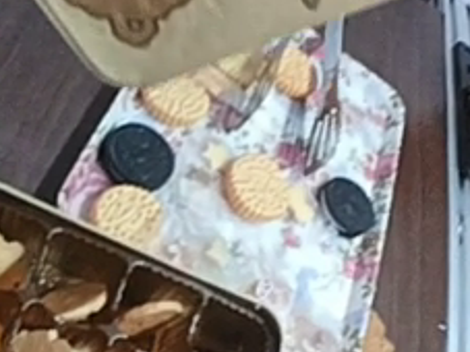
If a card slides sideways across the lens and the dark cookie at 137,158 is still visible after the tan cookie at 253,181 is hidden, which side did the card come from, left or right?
right
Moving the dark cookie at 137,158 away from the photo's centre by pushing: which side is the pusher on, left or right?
right
